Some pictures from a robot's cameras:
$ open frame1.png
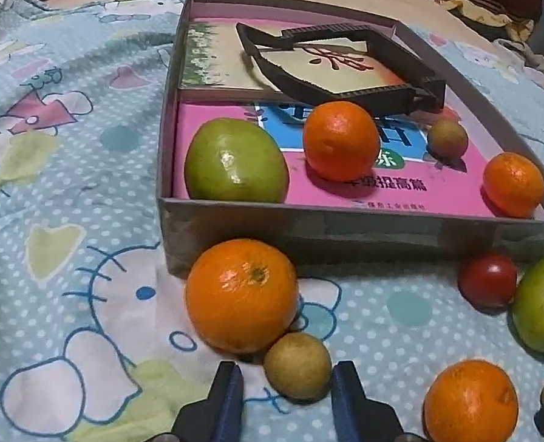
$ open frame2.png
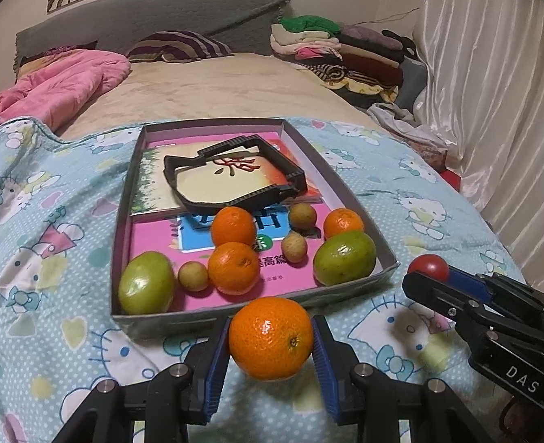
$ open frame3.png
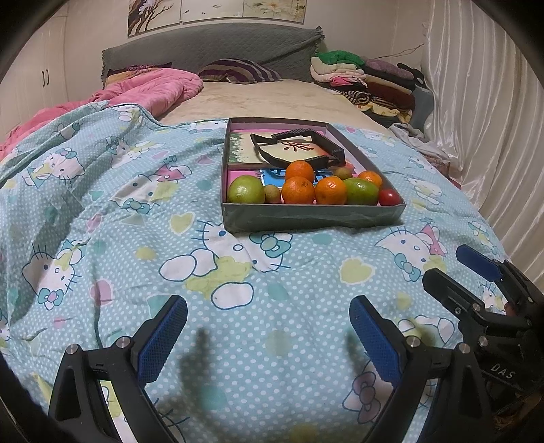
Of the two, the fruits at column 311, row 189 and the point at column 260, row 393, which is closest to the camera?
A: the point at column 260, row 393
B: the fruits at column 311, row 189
A

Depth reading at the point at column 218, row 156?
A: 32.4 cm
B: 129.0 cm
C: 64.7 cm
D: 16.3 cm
A

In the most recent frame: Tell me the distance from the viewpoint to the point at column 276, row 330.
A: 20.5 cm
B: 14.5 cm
B

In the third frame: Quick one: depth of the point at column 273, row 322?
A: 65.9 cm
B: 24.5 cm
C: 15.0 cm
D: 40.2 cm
C

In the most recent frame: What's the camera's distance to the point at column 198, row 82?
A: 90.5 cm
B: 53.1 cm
A

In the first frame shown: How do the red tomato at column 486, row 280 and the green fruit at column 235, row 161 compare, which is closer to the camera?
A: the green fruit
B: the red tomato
A

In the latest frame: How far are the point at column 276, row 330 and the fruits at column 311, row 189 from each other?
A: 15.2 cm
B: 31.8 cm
A

